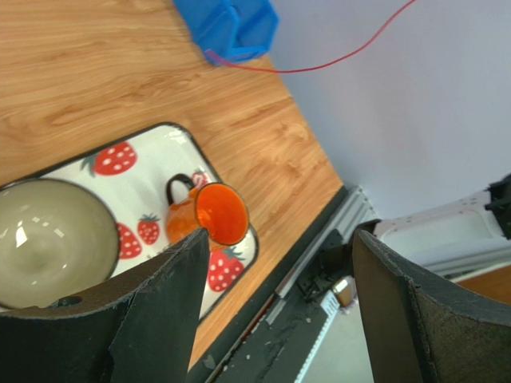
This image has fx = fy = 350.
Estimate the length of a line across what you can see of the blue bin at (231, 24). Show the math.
Real size: about 17.6 cm
Opposite edges: (191, 31), (275, 31)
Size in the image = 275 - 191 = 84 px
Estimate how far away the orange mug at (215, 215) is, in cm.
49.4
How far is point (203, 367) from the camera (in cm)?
48.3
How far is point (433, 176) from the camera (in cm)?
84.0
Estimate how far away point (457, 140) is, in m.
0.778
